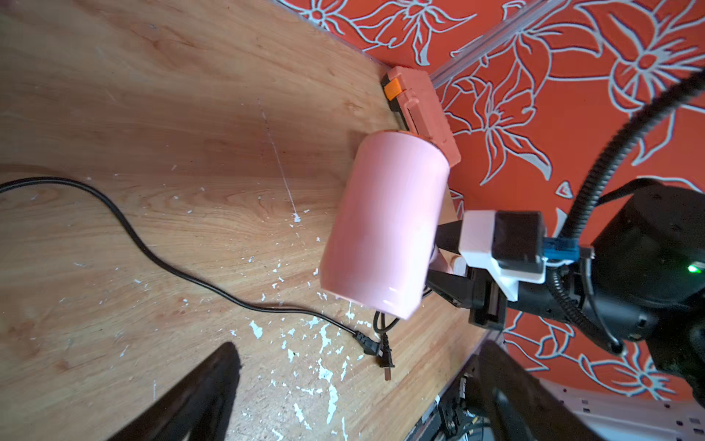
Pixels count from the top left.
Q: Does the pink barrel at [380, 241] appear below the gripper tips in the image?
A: No.
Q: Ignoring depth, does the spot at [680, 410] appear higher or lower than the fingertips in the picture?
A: In the picture, the spot at [680, 410] appears lower than the fingertips.
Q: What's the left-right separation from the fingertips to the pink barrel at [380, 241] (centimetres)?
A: Close to 1.5 centimetres to the right.
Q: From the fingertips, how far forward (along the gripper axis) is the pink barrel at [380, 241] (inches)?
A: Approx. 2.8 inches.
